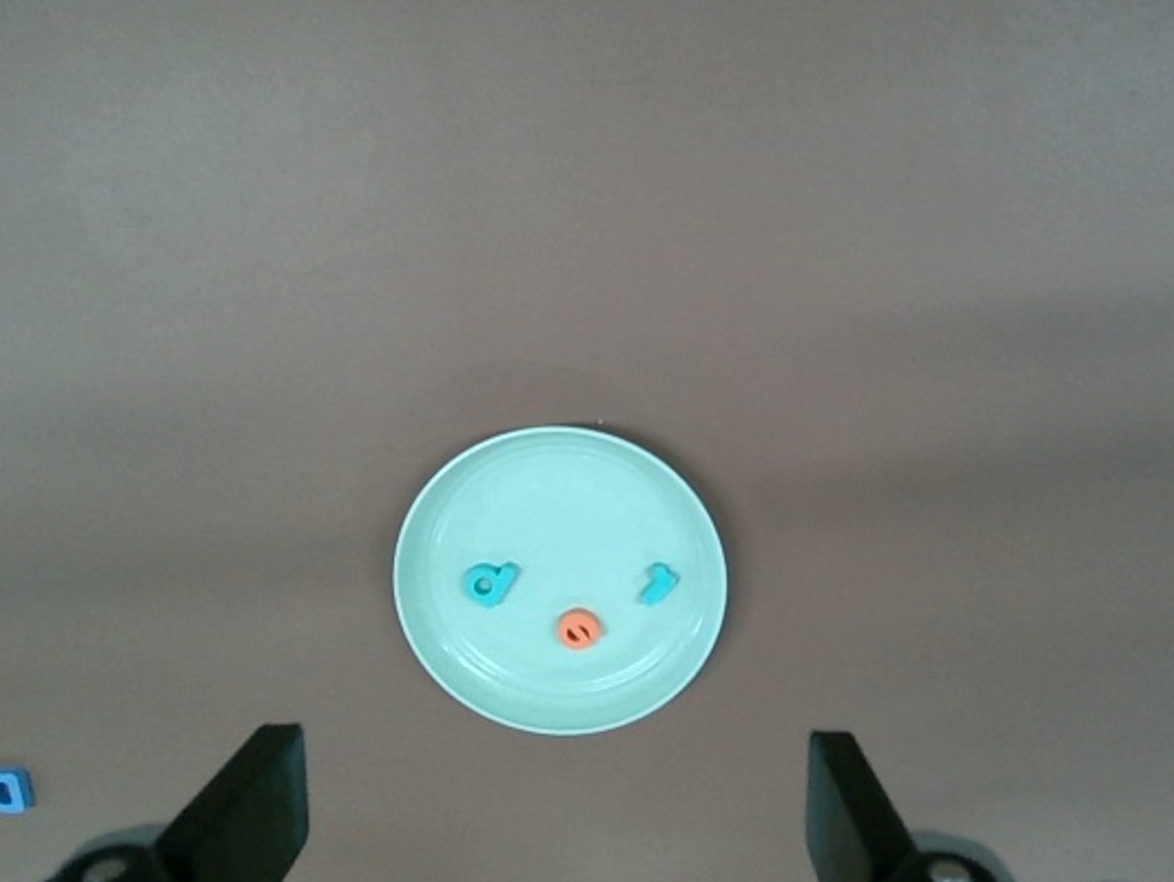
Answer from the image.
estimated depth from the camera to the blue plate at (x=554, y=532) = 51.4 centimeters.
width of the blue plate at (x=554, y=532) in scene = 19.4 centimeters.
